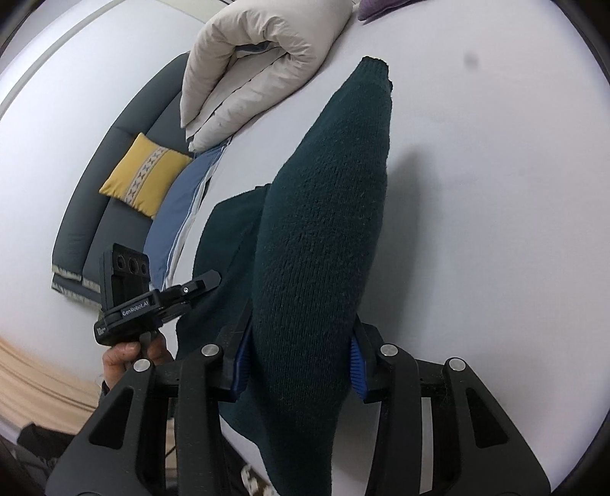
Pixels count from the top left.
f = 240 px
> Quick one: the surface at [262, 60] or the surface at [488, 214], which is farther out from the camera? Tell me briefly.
The farther one is the surface at [262, 60].
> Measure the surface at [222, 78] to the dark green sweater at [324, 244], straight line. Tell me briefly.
Straight line: 842 millimetres.
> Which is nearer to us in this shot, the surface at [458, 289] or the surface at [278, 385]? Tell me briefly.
Closer: the surface at [278, 385]
